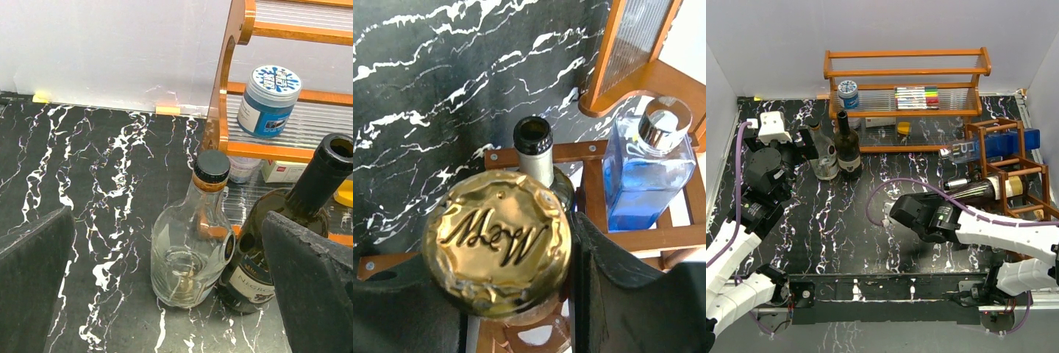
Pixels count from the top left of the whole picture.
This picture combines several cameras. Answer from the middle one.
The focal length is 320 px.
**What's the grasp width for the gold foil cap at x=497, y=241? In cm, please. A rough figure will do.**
It measures about 3 cm.

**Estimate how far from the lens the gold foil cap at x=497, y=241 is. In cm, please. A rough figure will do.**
Close to 7 cm.

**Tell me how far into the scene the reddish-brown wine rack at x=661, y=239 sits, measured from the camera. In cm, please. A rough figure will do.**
Roughly 30 cm from the viewpoint.

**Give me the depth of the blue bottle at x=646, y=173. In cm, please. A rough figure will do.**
The blue bottle at x=646, y=173 sits about 27 cm away.

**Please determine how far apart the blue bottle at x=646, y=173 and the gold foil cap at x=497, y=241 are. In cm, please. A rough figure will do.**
roughly 22 cm

